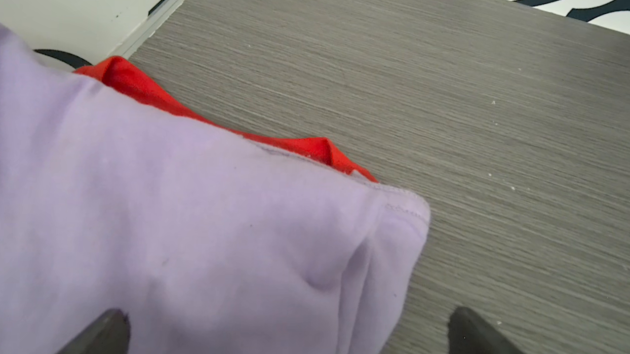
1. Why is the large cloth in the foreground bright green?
It is light purple, not green.
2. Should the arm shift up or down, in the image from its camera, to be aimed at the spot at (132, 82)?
Up.
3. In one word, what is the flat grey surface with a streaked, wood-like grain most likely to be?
Table
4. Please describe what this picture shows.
A light purple cloth lies over a red fabric on a grey surface with a wood-like grain, with dark gripper tips visible at the bottom edge and black-and-white patterned areas near the upper corners.
